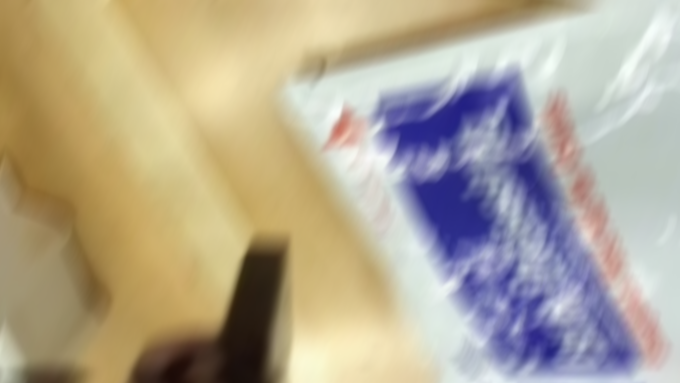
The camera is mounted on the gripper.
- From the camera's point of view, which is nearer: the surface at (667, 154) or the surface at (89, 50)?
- the surface at (667, 154)
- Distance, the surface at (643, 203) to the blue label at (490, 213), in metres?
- approx. 0.034 meters
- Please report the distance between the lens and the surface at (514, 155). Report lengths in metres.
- approx. 0.189 meters
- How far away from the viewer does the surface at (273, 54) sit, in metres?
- approx. 0.207 meters
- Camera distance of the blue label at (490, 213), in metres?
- approx. 0.200 meters
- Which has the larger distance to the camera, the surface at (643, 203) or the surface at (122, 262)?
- the surface at (122, 262)
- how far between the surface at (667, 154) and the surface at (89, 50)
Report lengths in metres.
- approx. 0.147 meters
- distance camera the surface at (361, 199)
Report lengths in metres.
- approx. 0.215 meters
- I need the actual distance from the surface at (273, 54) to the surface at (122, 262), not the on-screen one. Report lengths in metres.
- approx. 0.115 meters
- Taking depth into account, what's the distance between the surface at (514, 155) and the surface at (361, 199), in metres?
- approx. 0.043 meters
